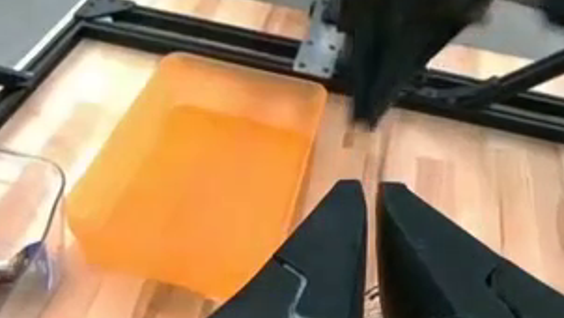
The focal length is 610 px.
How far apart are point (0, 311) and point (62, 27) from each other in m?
0.40

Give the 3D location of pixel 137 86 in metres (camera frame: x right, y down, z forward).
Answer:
(-0.172, -0.087, 0.729)

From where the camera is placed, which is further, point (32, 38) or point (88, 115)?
point (32, 38)

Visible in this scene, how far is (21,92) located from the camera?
688 millimetres

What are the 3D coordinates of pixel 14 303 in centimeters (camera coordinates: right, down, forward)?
(-21.6, 11.6, 51.3)

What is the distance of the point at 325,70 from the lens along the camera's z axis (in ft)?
2.48

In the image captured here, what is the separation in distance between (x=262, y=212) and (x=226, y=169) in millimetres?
67

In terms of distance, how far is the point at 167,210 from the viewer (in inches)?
23.61

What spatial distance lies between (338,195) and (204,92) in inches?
24.69

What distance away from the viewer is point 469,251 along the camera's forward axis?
77mm

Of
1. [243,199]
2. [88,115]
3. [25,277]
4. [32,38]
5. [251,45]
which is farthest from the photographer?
[32,38]

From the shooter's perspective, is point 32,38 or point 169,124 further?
point 32,38

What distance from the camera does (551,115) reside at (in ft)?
2.48

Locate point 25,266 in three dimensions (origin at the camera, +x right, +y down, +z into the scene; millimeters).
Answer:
(-209, 87, 516)

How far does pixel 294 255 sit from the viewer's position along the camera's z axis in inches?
3.04

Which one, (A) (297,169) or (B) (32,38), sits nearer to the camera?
(A) (297,169)

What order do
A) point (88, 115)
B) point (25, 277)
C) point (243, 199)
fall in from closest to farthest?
1. point (25, 277)
2. point (243, 199)
3. point (88, 115)

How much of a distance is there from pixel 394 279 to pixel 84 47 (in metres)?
0.75

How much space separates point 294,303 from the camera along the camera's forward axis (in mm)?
65

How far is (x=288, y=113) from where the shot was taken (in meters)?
0.70

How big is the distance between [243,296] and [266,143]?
61.3 cm

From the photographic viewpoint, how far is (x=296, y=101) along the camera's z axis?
2.298ft

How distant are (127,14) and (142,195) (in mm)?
314
